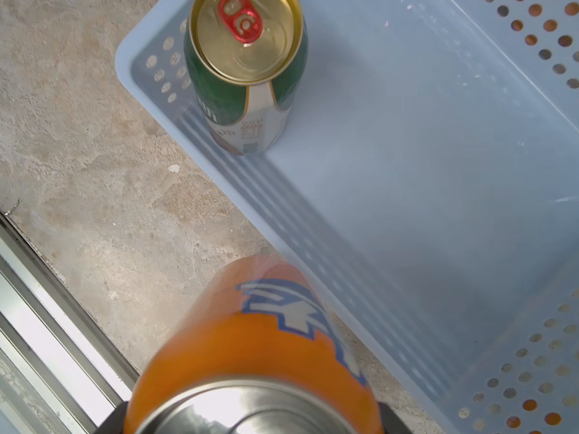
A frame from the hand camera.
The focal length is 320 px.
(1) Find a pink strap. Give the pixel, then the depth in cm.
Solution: No pink strap in view, so I can't say.
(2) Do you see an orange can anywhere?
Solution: Yep
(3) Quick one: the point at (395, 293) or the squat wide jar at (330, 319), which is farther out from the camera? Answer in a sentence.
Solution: I'd need a view that shows the squat wide jar, and this one doesn't.
